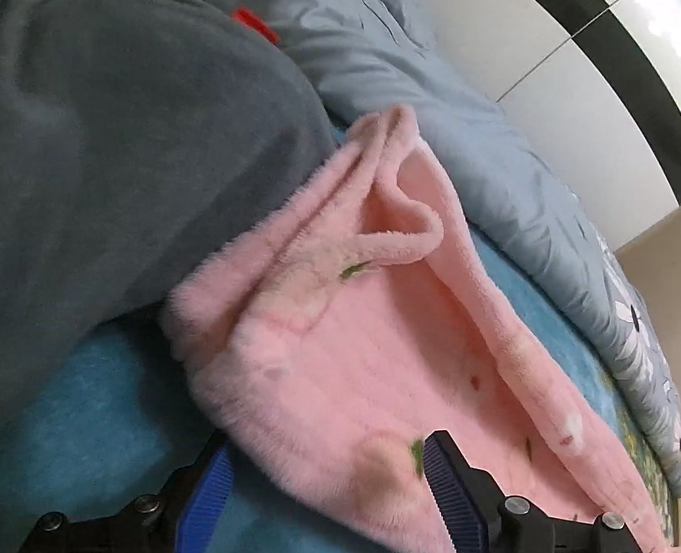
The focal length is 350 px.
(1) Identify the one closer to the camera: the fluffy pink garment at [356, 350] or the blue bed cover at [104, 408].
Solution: The blue bed cover
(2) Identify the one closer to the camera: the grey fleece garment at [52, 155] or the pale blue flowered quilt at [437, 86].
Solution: The grey fleece garment
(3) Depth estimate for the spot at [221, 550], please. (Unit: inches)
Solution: 3.5 in
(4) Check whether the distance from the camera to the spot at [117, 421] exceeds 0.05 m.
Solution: Yes
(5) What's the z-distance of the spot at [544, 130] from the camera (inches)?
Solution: 51.7 in
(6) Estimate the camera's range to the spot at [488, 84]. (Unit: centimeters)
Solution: 127.0 cm
